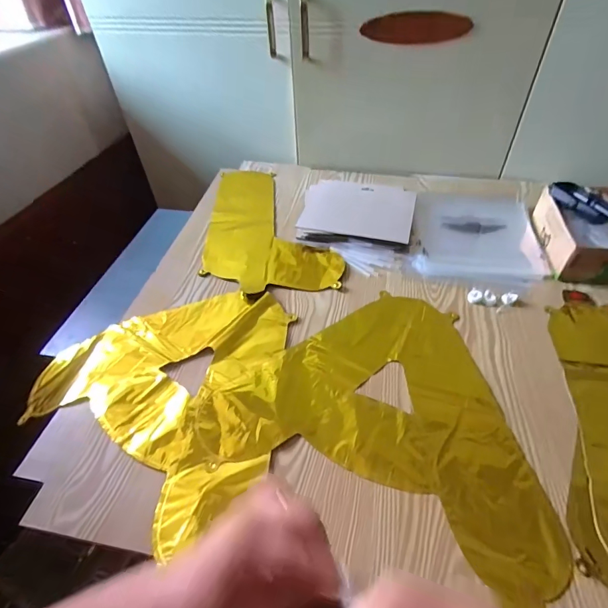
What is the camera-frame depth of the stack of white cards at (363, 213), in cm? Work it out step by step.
Edge pixels: (303, 206), (413, 217)
True span across the view ≈ 20.8 cm
Span in the image = sqrt((413 - 303)^2 + (217 - 206)^2) = 111 px
Focal length ≈ 380 px
Depth = focal length * true span / span in the image = 380 * 20.8 / 111 = 71.2 cm
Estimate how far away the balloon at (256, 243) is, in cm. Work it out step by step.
Edge pixels: (201, 262), (346, 263)
True span across the view ≈ 28.3 cm
Span in the image = sqrt((346 - 201)^2 + (263 - 262)^2) = 145 px
Depth = focal length * true span / span in the image = 380 * 28.3 / 145 = 74.2 cm
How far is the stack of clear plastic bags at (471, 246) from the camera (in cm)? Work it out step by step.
Edge pixels: (410, 258), (550, 272)
True span across the view ≈ 25.4 cm
Span in the image = sqrt((550 - 410)^2 + (272 - 258)^2) = 141 px
Depth = focal length * true span / span in the image = 380 * 25.4 / 141 = 68.5 cm
